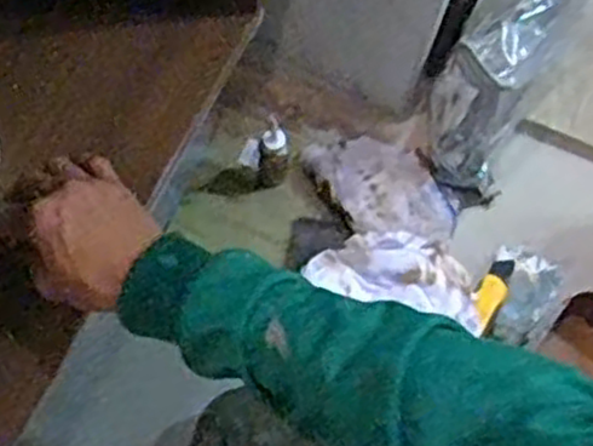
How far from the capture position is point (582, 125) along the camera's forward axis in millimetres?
1003

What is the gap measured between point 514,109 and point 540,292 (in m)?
0.209

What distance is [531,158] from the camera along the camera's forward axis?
981 mm

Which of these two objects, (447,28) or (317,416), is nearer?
(317,416)

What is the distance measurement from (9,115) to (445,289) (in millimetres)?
445

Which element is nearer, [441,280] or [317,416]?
[317,416]

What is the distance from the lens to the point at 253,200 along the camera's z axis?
3.016 ft

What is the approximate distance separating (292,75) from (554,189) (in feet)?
1.040

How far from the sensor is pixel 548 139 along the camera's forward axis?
99.7cm

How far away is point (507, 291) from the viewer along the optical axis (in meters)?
0.904

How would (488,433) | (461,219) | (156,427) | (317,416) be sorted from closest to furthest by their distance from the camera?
(488,433) < (317,416) < (156,427) < (461,219)

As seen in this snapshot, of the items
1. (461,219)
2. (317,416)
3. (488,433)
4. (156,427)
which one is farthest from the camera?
(461,219)

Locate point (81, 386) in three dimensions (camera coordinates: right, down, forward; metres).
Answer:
(-0.197, 0.149, 0.816)

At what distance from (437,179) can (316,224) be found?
5.60 inches

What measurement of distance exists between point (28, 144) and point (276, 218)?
0.286 m

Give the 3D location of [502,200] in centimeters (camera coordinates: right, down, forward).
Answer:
(22.7, -2.5, 96.4)

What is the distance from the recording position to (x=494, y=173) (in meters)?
0.974

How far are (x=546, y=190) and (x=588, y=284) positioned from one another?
4.32 inches

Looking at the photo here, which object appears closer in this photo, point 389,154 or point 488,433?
point 488,433

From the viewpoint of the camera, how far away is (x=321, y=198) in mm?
938

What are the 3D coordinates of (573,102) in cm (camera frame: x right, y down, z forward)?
(31.8, -13.9, 100.2)

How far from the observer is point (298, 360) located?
476mm

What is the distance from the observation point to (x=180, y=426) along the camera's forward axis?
817mm
